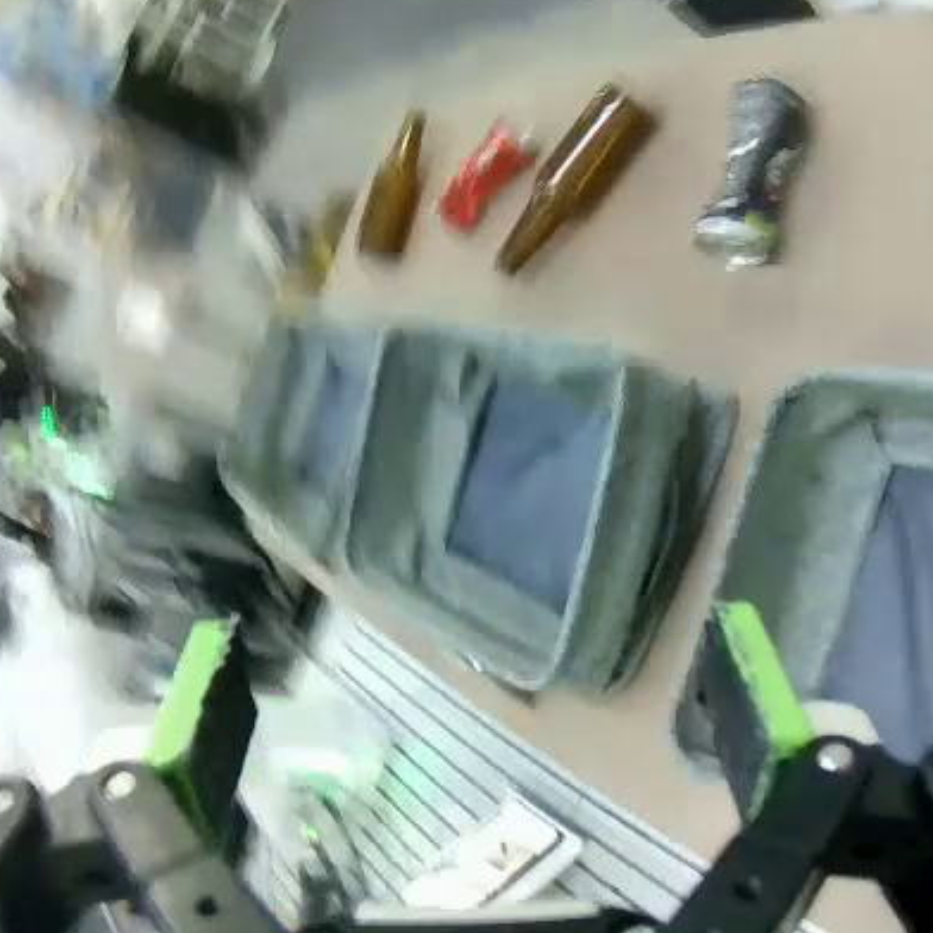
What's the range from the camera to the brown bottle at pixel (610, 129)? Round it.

Approximately 70 centimetres

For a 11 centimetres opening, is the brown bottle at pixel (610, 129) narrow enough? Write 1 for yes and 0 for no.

1

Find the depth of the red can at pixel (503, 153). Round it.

Approximately 84 centimetres

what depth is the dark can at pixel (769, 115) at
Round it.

Approximately 55 centimetres

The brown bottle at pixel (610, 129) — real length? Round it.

Approximately 20 centimetres

